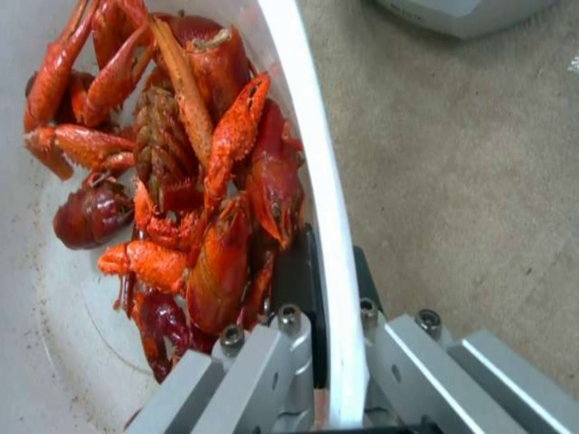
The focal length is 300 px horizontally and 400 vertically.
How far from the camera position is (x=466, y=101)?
0.633m

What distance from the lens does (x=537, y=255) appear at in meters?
0.591

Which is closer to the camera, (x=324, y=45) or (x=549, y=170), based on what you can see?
(x=549, y=170)

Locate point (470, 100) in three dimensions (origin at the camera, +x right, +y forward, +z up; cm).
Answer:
(39.1, 63.0, 19.5)

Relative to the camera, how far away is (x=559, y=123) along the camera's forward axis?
56.9cm

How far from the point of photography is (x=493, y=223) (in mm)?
623

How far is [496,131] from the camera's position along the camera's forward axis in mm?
615

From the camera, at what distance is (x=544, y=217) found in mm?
585

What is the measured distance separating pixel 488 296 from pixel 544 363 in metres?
0.136

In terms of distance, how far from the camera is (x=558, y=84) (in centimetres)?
56.7

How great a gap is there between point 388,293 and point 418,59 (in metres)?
0.416

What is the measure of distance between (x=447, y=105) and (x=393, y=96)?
118 millimetres

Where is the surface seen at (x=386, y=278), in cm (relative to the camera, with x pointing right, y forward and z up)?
(24.0, 72.8, -10.7)

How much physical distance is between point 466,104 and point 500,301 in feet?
1.060

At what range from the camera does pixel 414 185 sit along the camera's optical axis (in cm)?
69.0

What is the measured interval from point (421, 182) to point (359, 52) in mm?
282

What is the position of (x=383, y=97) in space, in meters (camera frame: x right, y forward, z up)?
(0.228, 0.705, 0.223)

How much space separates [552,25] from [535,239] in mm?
315

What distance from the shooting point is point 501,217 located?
2.023 feet
